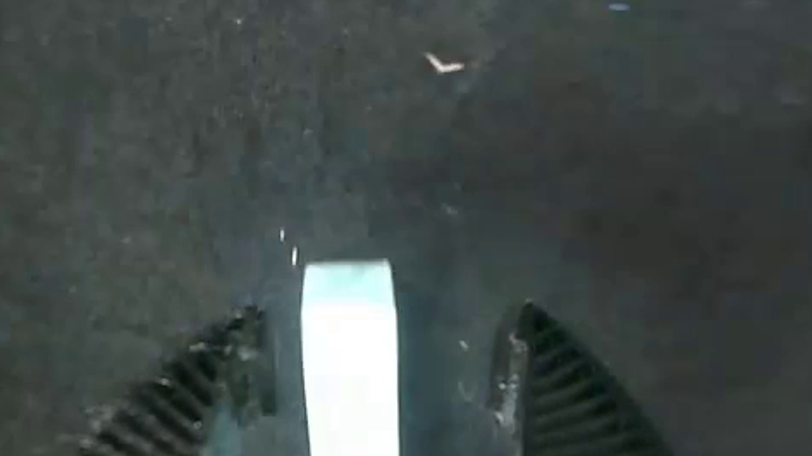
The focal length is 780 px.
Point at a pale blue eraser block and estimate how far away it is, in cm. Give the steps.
Pixel: (351, 408)
Endpoints: (306, 417), (399, 415)
Size in the image = √((399 − 306)² + (417 − 415)²) = 93 px
Real size ≈ 1.7 cm
Depth = focal length × real size / size in the image = 780 × 1.7 / 93 = 14.3 cm
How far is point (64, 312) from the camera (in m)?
0.16
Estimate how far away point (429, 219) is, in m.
0.15
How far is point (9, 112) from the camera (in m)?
0.14
